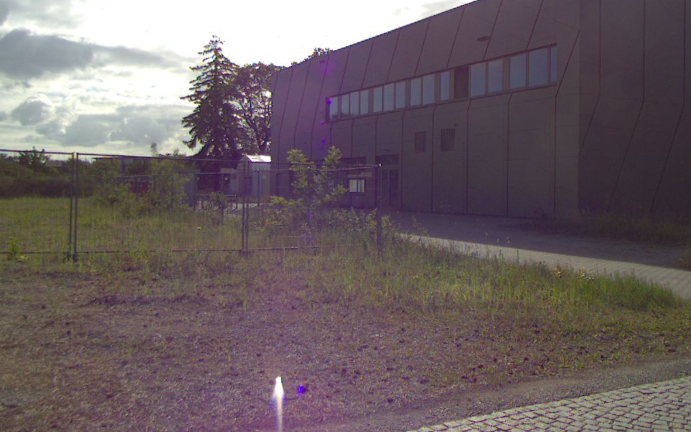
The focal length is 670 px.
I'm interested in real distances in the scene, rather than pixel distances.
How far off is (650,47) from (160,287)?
26.9 m

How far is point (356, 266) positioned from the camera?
37.8ft

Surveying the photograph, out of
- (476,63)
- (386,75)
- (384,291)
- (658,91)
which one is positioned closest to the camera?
(384,291)

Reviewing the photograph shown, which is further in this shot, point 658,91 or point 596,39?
point 658,91

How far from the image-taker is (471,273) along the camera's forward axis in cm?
1037

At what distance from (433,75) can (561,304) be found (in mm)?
27912

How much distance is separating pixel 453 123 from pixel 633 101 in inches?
321

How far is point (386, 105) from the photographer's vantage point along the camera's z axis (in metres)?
38.6

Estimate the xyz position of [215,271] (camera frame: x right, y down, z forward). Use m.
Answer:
(-2.01, 0.82, 10.32)

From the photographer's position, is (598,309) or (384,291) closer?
(598,309)

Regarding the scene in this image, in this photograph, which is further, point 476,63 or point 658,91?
point 476,63

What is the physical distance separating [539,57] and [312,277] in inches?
985

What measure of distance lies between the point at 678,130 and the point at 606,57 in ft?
18.2

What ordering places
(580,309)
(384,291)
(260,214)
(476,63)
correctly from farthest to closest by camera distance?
(476,63) → (260,214) → (384,291) → (580,309)

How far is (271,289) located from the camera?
914 centimetres

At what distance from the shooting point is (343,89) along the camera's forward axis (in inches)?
1718

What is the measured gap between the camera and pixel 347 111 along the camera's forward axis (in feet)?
138

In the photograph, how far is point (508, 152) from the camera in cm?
3010

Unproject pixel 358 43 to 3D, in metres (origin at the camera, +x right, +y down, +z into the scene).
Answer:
(0.78, -10.33, 41.38)

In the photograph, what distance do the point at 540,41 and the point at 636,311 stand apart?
22231 mm

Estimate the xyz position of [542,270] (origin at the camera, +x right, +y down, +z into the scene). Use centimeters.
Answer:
(313, 82, 1089)

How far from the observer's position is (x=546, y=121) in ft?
92.7

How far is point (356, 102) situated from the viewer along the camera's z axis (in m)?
41.4
